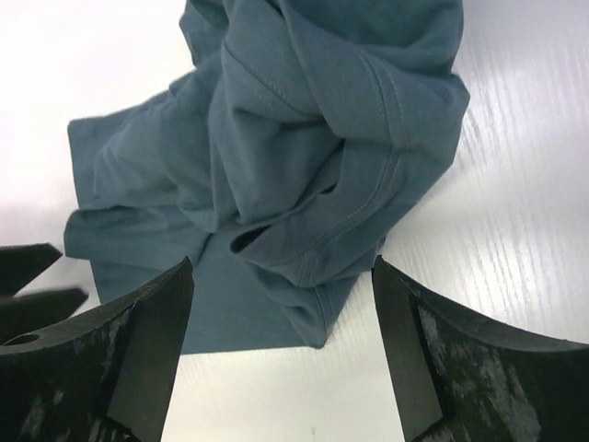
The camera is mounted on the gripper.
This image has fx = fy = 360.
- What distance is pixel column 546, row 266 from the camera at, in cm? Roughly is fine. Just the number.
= 20
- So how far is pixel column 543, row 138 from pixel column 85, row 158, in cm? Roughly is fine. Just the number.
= 31
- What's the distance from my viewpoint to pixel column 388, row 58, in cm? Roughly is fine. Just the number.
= 16
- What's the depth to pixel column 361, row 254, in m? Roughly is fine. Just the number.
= 0.20
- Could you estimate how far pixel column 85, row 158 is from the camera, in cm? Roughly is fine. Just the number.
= 28
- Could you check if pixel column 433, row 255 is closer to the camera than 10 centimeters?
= No
